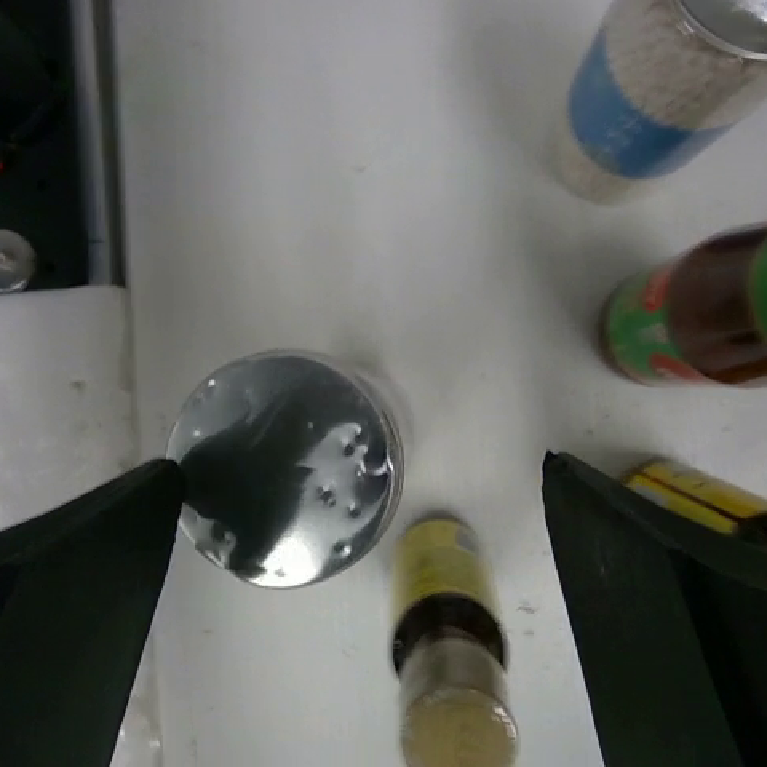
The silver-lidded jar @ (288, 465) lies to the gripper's left.
